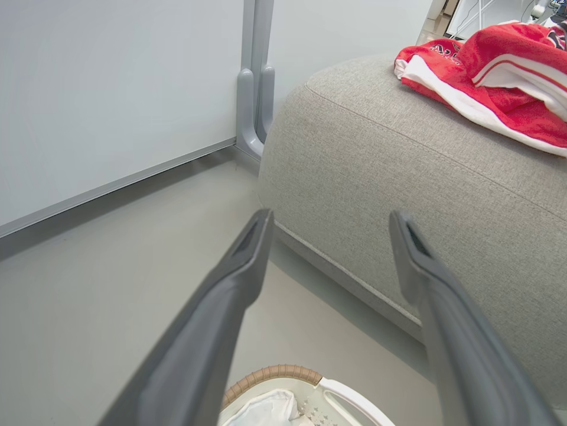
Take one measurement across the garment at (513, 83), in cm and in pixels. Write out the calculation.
Actual span ≈ 12.4 cm
Endpoints: (496, 131), (536, 24)
Apparent span = √((536 − 496)² + (131 − 24)²) = 114 px
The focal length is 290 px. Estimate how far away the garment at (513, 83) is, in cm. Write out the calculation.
Depth = focal length × actual span ÷ apparent span = 290 × 12.4 ÷ 114 = 31.5 cm
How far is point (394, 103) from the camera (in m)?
0.35
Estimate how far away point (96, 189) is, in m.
0.47
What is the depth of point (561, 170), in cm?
30.1
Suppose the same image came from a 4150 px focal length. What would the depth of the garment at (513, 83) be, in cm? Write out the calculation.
Depth = focal length × actual span ÷ apparent span = 4150 × 12.4 ÷ 114 = 451.4 cm
